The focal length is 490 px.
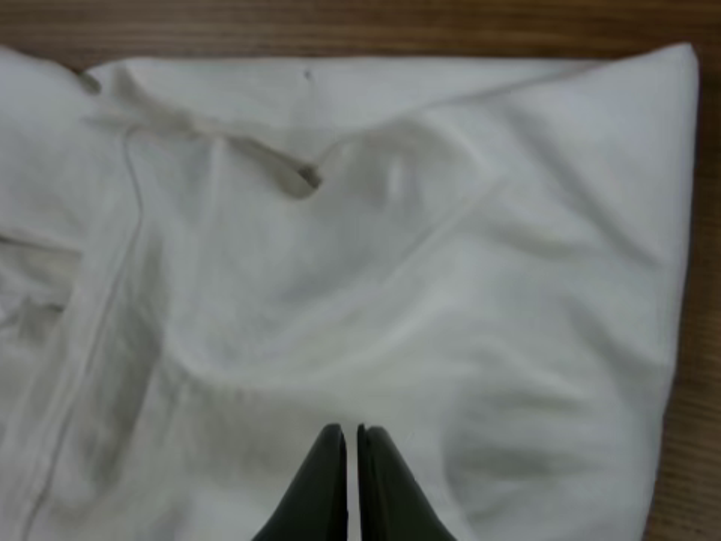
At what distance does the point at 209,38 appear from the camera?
0.552 feet

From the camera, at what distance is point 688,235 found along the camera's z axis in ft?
0.417

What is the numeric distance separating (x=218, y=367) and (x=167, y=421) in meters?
0.035

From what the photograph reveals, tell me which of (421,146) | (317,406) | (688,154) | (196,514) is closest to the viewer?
(688,154)

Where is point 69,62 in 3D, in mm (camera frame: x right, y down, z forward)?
(-114, -82, 190)

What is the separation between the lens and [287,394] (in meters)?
0.173

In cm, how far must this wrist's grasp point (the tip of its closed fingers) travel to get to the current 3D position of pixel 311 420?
8.0

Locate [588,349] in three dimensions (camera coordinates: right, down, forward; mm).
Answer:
(64, 22, 137)

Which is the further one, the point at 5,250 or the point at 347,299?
the point at 5,250

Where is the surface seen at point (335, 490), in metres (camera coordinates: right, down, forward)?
(-0.003, 0.030, 0.066)

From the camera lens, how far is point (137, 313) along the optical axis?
19.0 cm

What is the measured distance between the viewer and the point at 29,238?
207 millimetres

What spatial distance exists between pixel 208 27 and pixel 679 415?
0.191 m

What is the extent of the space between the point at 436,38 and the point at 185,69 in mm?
90

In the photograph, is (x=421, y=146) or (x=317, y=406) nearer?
(x=421, y=146)

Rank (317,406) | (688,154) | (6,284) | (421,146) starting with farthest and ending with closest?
(6,284) > (317,406) > (421,146) > (688,154)

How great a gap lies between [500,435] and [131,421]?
0.145 meters

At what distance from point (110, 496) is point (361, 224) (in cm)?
16.2

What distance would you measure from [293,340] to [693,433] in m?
0.122

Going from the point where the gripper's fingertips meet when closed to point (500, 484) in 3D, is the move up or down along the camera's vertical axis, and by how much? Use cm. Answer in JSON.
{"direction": "down", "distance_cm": 3.3}

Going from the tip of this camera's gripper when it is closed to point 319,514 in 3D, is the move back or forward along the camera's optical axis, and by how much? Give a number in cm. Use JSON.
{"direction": "back", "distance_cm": 3.5}

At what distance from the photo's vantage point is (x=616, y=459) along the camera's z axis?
0.458 feet

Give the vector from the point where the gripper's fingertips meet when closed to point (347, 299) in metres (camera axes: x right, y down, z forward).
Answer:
(-0.004, -0.025, 0.066)

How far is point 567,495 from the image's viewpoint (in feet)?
0.479

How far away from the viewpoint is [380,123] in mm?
152

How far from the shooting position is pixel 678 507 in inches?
5.35
